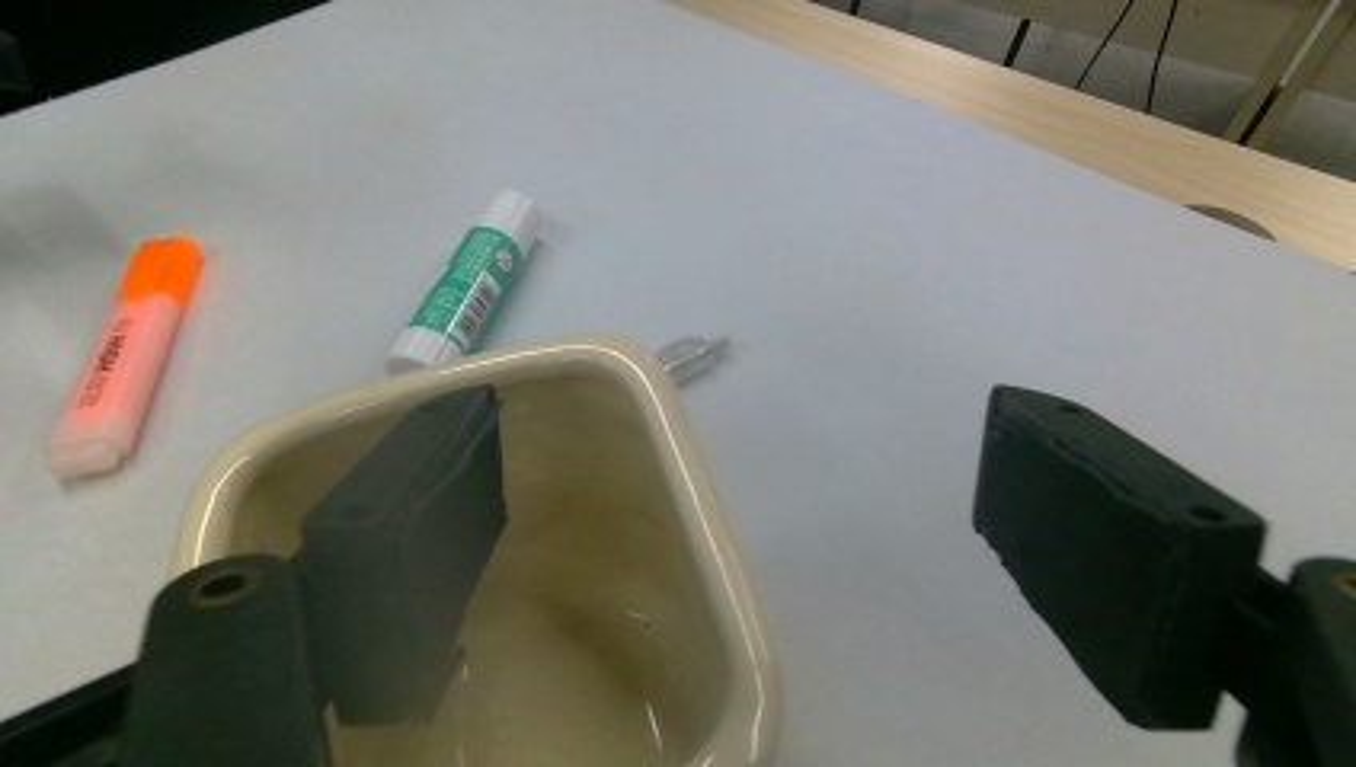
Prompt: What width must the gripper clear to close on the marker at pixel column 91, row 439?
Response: 0.024 metres.

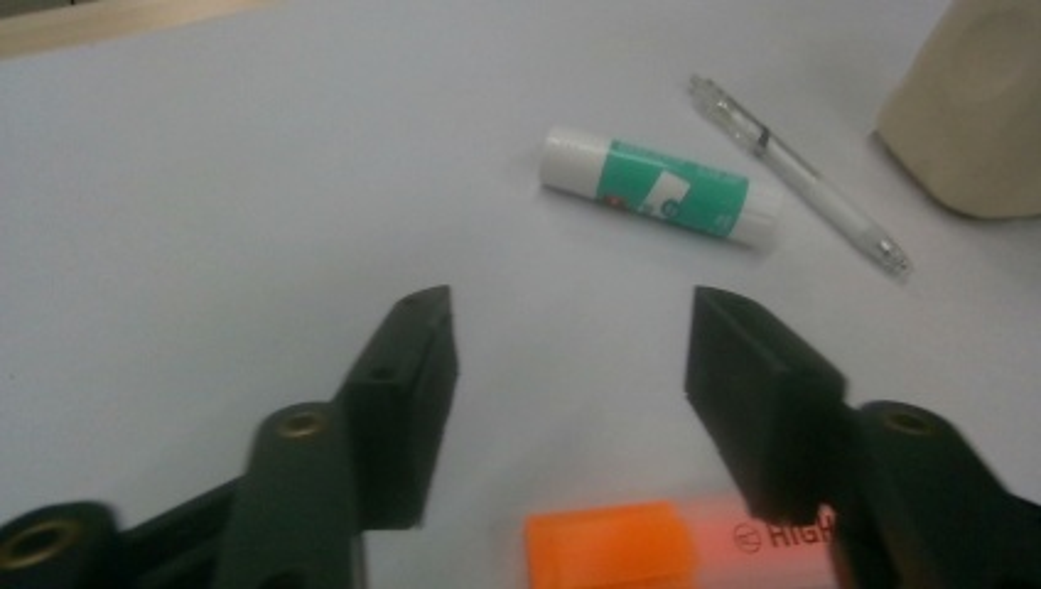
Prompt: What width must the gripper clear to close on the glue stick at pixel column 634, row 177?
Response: 0.024 metres.

